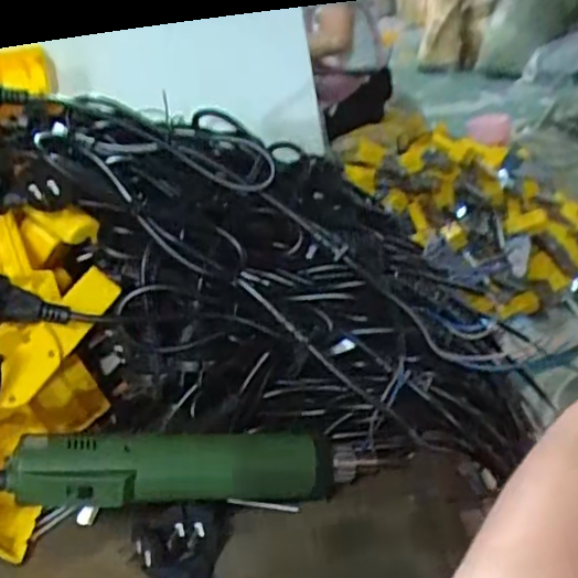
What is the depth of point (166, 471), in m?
0.385
